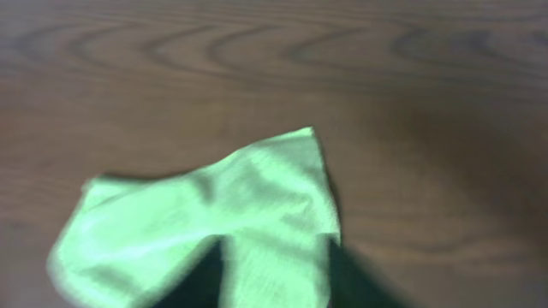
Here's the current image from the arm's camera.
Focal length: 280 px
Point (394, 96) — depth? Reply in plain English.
Approximately 33.1 centimeters.

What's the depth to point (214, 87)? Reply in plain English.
I'd say 35.6 centimeters.

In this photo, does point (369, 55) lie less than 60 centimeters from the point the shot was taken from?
Yes.

